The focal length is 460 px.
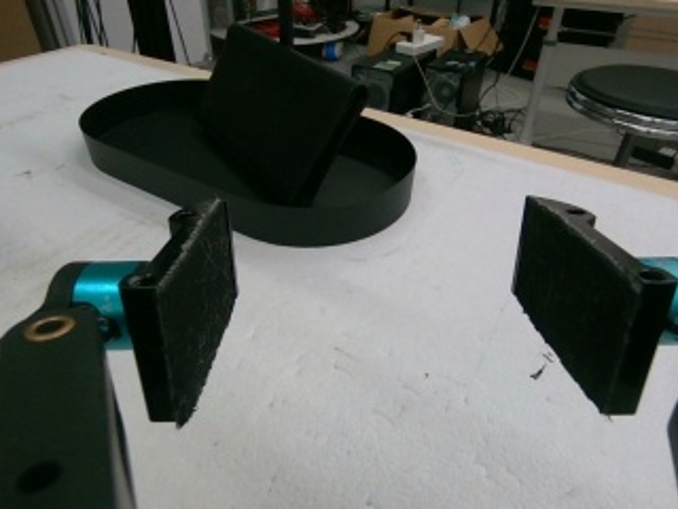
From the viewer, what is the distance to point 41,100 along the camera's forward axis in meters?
0.493

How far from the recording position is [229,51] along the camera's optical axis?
39.3 cm

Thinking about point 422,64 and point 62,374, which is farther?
point 422,64

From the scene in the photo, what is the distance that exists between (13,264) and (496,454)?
0.937ft

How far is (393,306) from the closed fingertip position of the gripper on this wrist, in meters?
0.143

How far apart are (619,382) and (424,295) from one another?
18.0cm

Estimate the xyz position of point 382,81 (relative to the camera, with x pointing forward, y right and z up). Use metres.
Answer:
(1.565, 0.149, 0.588)

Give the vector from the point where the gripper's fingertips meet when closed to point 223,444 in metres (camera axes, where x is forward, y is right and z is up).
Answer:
(0.076, -0.056, -0.070)

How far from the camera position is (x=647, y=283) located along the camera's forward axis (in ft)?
0.235

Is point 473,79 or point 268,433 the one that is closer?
point 268,433

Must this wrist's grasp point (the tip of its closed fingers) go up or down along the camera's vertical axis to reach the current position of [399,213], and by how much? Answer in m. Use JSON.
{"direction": "up", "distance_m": 0.037}

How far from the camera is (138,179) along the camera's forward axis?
0.337 meters

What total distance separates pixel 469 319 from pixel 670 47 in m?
1.755

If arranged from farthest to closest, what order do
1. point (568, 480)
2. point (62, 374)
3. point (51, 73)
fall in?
point (51, 73) > point (568, 480) > point (62, 374)

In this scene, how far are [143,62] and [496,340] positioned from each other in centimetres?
59.8

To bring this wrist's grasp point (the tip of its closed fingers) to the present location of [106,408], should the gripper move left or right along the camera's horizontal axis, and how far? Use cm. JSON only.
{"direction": "left", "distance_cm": 3.8}

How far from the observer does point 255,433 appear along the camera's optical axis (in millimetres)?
192

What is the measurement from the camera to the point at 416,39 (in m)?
1.715

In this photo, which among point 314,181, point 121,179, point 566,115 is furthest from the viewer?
point 566,115

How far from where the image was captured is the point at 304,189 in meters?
0.307

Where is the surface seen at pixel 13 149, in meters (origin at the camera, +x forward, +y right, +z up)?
(0.396, -0.282, 0.091)

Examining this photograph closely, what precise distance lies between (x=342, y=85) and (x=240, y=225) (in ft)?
0.362

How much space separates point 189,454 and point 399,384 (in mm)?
94

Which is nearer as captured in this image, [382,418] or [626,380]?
[626,380]

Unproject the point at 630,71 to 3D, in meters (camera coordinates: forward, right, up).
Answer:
(1.005, 0.642, 0.404)

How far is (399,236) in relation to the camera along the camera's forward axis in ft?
0.995

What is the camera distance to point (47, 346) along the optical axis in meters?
0.067
